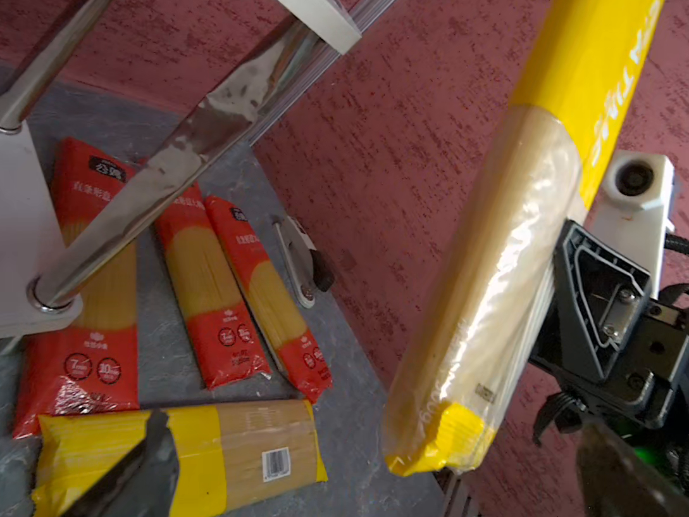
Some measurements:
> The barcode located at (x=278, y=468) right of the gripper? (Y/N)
N
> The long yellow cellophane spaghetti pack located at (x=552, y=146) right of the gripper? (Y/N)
Y
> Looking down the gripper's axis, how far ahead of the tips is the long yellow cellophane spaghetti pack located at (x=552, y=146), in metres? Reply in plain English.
The axial distance from the jaws to the long yellow cellophane spaghetti pack located at (x=552, y=146) is 0.107 metres.
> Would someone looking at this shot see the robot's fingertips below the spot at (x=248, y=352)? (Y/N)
Y.
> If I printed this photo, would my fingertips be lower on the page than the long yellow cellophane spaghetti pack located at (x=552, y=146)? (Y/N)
Y.
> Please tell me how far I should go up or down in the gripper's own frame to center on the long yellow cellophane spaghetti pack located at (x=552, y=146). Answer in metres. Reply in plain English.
In the gripper's frame, the vertical correction needed to align with the long yellow cellophane spaghetti pack located at (x=552, y=146) is 0.028 metres up.
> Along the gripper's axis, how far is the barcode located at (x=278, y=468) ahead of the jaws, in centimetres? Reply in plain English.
The along-axis distance from the fingertips to the barcode located at (x=278, y=468) works out to 21.6 centimetres.
